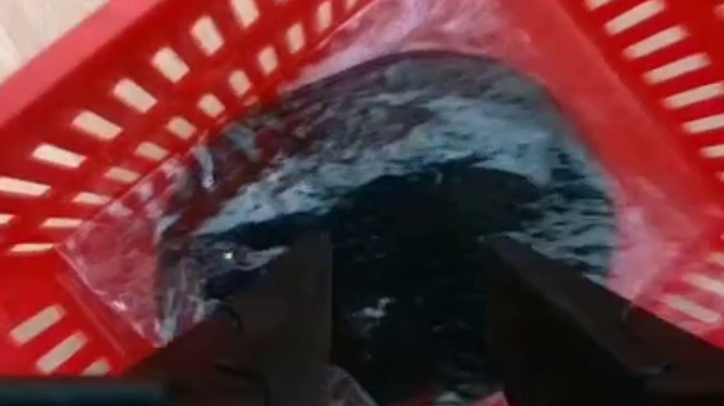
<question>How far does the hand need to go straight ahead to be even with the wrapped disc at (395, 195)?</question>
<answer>0.8 in</answer>
